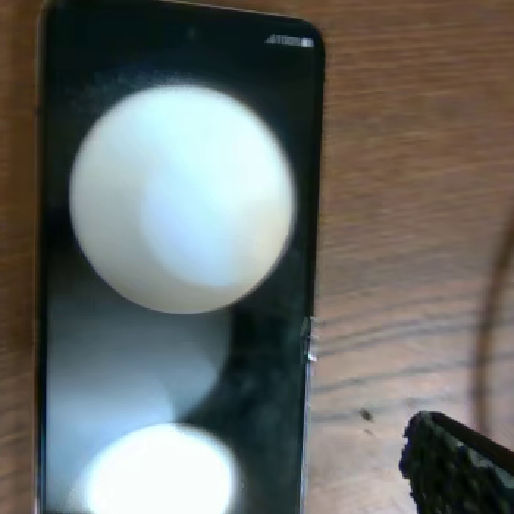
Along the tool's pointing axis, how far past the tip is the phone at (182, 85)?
Estimated 5.7 cm.
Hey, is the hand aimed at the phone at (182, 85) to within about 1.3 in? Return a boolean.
false
